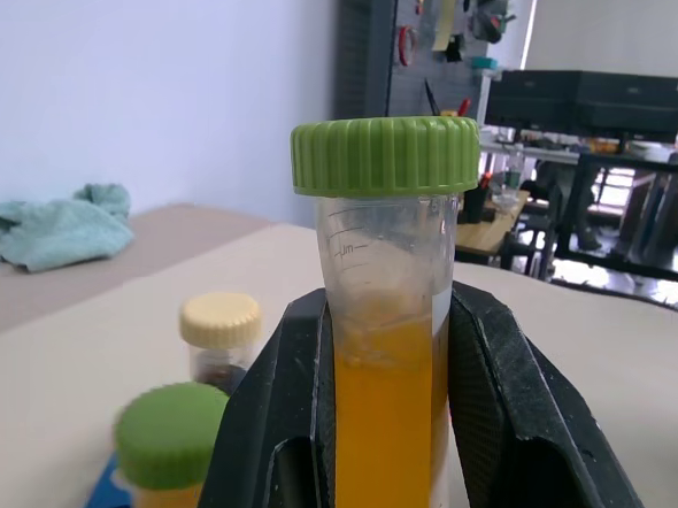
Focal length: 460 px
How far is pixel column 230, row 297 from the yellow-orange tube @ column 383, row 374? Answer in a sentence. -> Pixel column 230, row 297 and the yellow-orange tube @ column 383, row 374 sit about 13.5 centimeters from each other.
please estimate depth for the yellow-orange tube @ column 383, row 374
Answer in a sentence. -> The estimated depth of the yellow-orange tube @ column 383, row 374 from the camera is 8.3 centimeters.
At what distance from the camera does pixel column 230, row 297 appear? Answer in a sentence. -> From where the picture was taken, pixel column 230, row 297 is about 20.6 centimeters away.
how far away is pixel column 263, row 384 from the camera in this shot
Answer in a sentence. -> Pixel column 263, row 384 has a depth from the camera of 6.6 centimeters.
